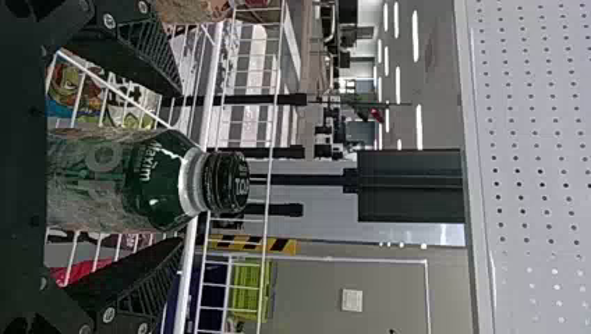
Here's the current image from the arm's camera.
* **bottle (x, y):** column 149, row 183
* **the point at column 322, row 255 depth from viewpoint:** 198 cm
